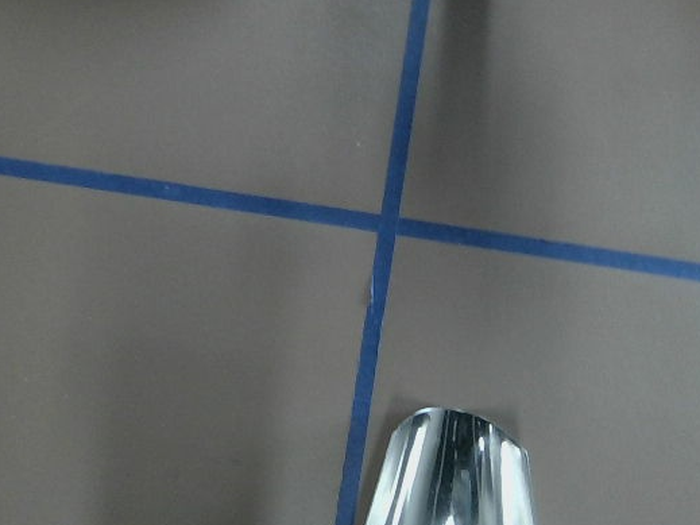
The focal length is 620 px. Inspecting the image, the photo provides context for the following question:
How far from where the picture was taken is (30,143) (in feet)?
1.14

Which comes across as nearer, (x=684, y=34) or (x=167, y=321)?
(x=167, y=321)

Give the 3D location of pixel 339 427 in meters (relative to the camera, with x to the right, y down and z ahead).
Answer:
(-0.006, 0.090, 0.339)

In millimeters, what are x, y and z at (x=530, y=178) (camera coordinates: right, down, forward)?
(102, -47, 355)

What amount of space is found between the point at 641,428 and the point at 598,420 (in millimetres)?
25

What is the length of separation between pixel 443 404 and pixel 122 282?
18.9 cm

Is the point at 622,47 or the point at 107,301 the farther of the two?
the point at 622,47

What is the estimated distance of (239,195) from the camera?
349 mm

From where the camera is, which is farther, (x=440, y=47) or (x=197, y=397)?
(x=440, y=47)

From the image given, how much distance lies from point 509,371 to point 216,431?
0.16 m

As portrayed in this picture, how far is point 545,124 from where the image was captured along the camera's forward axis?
358 millimetres

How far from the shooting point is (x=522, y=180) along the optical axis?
0.35 meters

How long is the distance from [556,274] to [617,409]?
0.08 metres

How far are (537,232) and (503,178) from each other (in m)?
0.04

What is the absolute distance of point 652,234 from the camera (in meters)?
0.35

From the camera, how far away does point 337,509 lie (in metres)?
0.33

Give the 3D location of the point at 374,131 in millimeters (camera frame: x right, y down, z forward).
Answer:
(14, -74, 355)

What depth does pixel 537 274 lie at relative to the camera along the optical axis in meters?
0.35

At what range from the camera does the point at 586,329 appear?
347mm

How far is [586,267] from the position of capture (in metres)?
0.35

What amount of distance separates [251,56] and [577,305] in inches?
9.10
